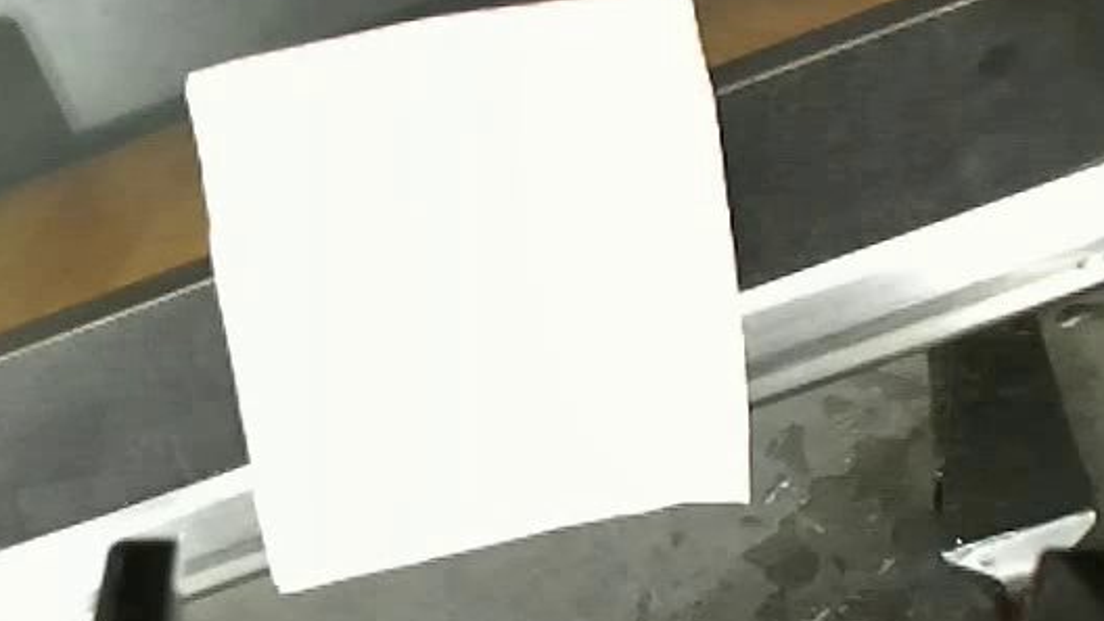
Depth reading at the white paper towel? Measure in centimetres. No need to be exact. 43 cm or so.
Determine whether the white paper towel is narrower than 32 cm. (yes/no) yes
